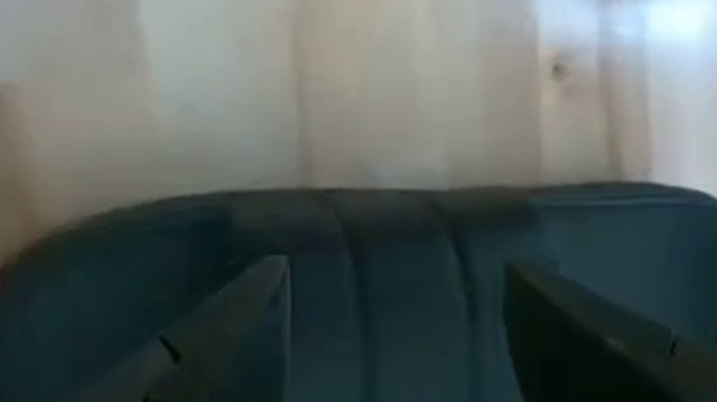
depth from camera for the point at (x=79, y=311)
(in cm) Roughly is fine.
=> approximately 13 cm
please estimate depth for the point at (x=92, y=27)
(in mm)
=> approximately 153 mm
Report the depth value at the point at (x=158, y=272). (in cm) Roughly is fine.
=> approximately 14 cm
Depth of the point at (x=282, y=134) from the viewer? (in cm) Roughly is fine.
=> approximately 18 cm
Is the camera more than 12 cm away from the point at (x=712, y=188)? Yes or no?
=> yes
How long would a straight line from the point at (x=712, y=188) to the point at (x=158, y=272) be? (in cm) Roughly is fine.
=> approximately 25 cm
